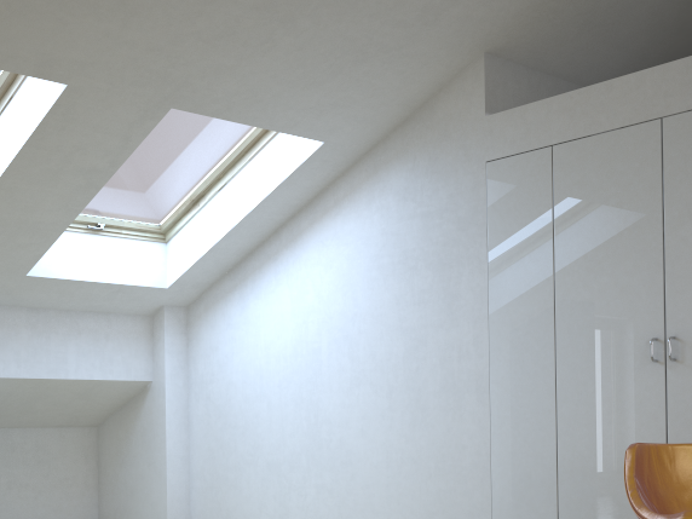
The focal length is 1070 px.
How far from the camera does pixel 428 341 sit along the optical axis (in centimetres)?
620

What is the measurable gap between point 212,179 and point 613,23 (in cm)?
270

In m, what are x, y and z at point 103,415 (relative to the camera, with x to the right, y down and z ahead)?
(-1.89, 1.21, 8.30)

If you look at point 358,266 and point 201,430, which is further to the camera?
point 201,430

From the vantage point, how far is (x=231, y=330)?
760cm

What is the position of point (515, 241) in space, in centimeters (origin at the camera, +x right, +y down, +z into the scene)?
(91, -9, 580)

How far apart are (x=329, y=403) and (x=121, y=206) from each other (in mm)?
1937

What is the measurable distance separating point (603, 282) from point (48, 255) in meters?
3.65

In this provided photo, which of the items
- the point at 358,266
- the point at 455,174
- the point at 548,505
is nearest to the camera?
the point at 548,505

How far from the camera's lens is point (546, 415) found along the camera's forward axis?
5521 millimetres

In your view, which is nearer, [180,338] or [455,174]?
[455,174]

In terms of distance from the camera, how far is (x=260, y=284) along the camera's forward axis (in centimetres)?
740

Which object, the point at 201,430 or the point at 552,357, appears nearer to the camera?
the point at 552,357

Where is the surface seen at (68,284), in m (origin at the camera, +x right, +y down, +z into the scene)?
(-1.85, 0.18, 7.23)

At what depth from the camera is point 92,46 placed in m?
5.23

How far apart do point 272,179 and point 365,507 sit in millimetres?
2117

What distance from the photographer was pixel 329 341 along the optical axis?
6.83 metres

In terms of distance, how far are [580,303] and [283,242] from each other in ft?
8.01

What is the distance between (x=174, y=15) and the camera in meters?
5.18

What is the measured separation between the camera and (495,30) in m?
5.97

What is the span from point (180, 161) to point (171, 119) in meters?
0.47

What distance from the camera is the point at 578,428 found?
5361mm

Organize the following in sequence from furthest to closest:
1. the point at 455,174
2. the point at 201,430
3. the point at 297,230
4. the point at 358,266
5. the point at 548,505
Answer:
the point at 201,430, the point at 297,230, the point at 358,266, the point at 455,174, the point at 548,505
